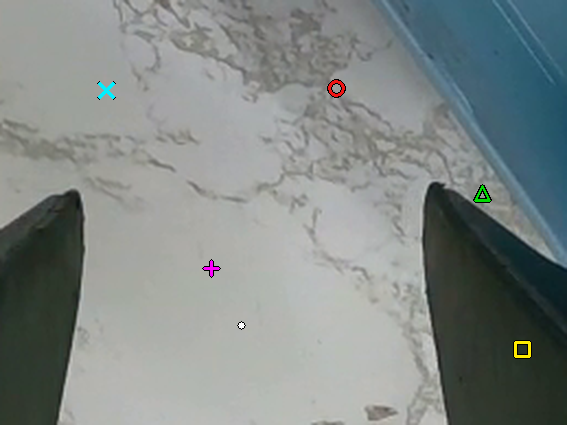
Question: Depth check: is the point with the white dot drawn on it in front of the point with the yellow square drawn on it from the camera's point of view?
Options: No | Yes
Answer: No

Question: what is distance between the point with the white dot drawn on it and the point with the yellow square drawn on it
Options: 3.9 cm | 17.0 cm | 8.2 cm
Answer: 17.0 cm

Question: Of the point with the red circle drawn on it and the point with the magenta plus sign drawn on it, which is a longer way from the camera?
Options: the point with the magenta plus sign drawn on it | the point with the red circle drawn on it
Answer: the point with the magenta plus sign drawn on it

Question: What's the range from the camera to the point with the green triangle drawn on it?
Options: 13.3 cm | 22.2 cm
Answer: 22.2 cm

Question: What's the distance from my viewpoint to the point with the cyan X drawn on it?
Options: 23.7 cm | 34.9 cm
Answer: 23.7 cm

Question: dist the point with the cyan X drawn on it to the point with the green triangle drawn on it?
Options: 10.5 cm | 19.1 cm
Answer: 10.5 cm

